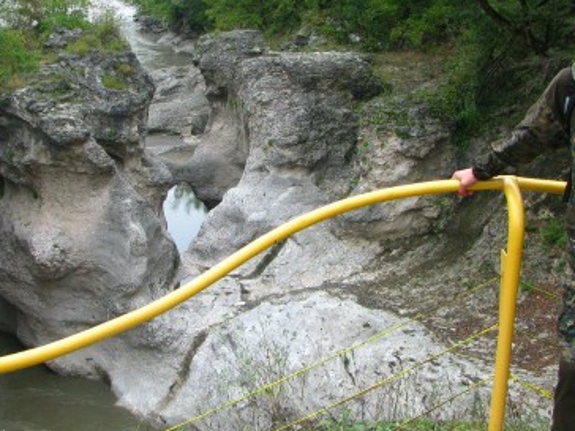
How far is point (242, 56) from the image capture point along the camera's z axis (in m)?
21.0

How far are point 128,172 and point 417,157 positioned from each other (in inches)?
230

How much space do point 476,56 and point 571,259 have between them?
1319 cm

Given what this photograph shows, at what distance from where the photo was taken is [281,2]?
26.8m

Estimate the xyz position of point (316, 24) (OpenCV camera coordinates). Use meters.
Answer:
(0.79, -5.21, 22.36)

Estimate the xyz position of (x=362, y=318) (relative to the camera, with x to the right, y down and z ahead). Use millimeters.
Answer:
(1145, 1571, 12627)

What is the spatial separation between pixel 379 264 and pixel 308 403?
16.4 feet

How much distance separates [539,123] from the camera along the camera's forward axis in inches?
140

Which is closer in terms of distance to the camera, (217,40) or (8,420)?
(8,420)

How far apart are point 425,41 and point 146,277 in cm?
855

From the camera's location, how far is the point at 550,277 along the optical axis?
40.8ft

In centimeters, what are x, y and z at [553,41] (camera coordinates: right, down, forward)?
(506, -331, 1578)

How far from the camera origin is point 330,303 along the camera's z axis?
13.2 m

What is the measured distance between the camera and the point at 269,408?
6108 millimetres

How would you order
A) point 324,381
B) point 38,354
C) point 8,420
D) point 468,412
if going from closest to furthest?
point 38,354 → point 468,412 → point 324,381 → point 8,420

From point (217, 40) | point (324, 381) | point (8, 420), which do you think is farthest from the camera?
point (217, 40)

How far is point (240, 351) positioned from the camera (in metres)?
12.4

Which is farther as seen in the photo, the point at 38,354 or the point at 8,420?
the point at 8,420

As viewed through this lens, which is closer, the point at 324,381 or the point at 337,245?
the point at 324,381

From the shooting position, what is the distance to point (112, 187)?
50.4 ft

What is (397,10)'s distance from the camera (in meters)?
17.2

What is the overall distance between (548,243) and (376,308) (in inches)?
111

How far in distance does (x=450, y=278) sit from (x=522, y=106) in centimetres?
403
